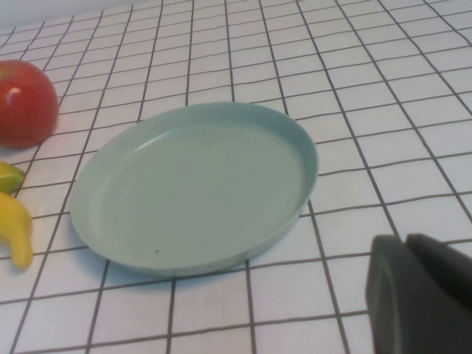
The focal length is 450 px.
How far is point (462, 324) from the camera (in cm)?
7.6
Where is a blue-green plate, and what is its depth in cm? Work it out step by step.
Position in the image: (192, 185)
Edges: (72, 220), (317, 159)
Span in the image = √((317 - 72)² + (220 - 159)²) = 252 px
Real span ≈ 19.6 cm
Distance from the camera = focal length × real span / span in the image = 450 × 19.6 / 252 = 35.0 cm
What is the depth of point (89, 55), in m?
0.621
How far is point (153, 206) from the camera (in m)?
0.362
